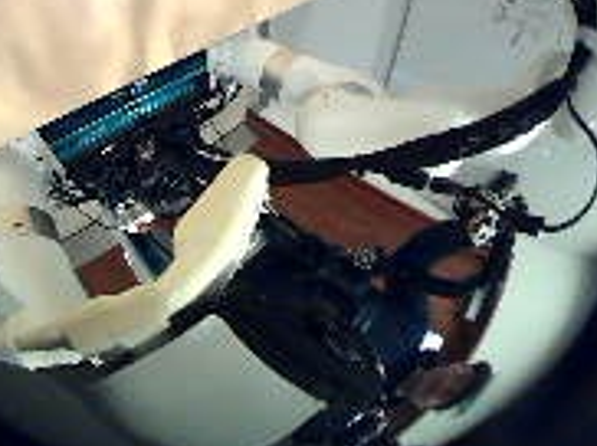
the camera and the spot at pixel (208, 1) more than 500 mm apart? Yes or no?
no

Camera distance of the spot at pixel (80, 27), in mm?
The camera is 145 mm from the spot at pixel (80, 27).

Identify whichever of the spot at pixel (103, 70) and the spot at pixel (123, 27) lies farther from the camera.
I'd go with the spot at pixel (103, 70).

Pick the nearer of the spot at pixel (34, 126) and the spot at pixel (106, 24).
That would be the spot at pixel (106, 24).

